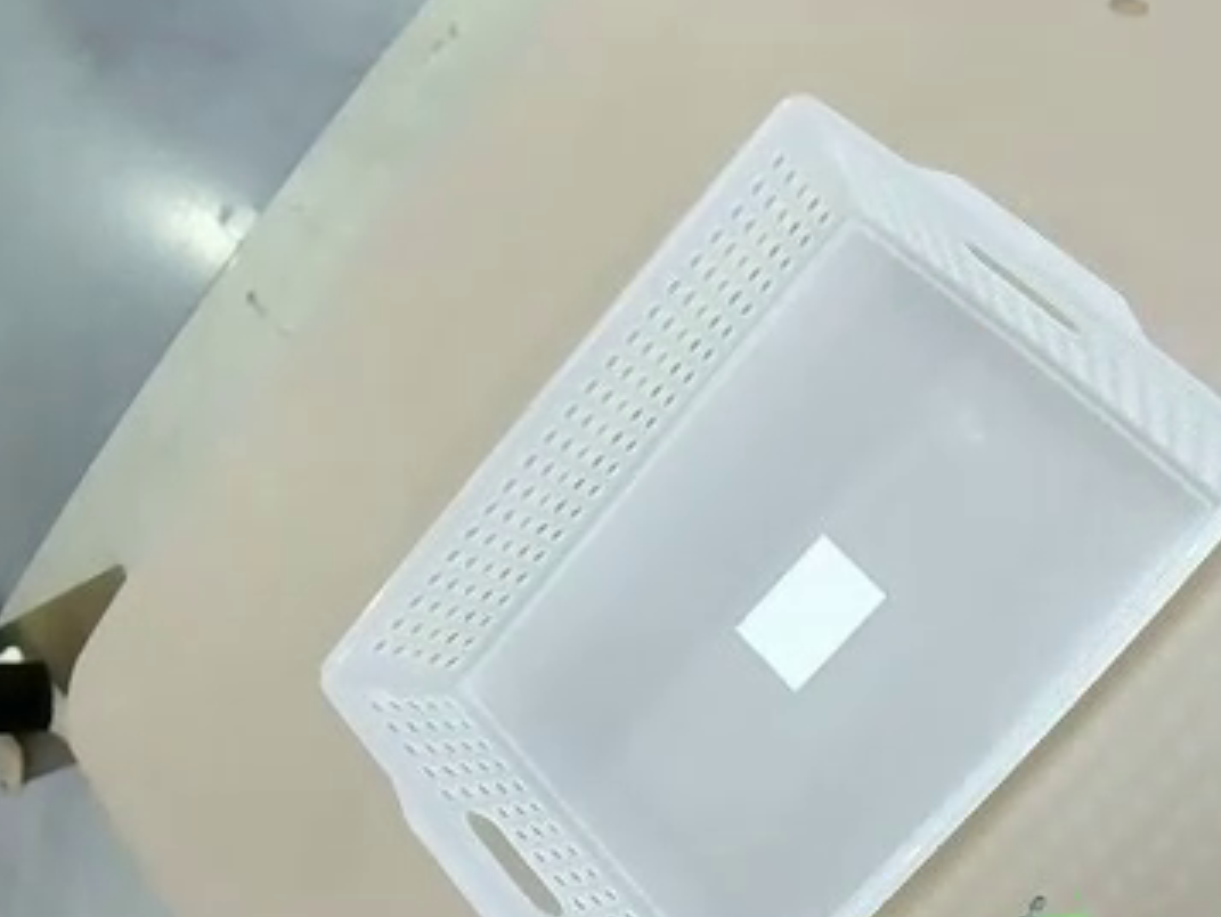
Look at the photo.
Question: Which one would leave less free room on a small plate if set down on it, the white lattice plastic basket near (867, 477) or the white label near (822, 597)?
Answer: the white lattice plastic basket

Question: Which one would be too big for the other's tight-fitting case, the white lattice plastic basket near (867, 477) or the white label near (822, 597)?
Answer: the white lattice plastic basket

